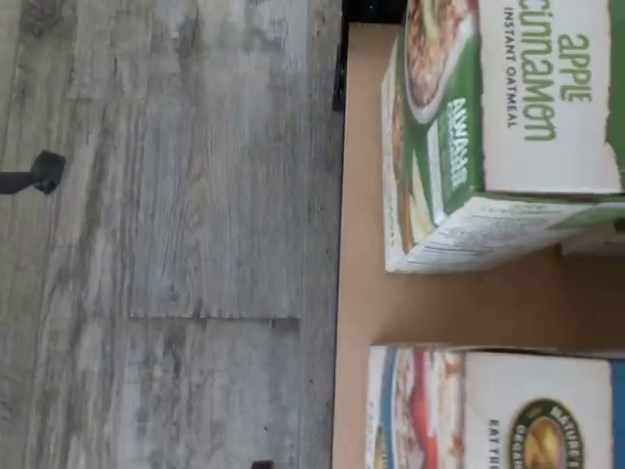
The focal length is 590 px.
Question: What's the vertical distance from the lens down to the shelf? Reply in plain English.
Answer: It's 37 cm up.

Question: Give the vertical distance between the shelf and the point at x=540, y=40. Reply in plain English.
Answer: Its height is 20 cm.

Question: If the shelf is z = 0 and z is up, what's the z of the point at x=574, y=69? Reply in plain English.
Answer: Its height is 20 cm.

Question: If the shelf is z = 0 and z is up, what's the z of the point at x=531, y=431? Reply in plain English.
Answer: It's 20 cm up.

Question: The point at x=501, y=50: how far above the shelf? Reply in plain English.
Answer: Its height is 20 cm.

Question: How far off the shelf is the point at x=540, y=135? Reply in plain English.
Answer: Its height is 20 cm.

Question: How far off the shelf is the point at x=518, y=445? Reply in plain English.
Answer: Its height is 20 cm.

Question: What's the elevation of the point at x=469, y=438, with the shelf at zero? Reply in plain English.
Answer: It's 20 cm up.

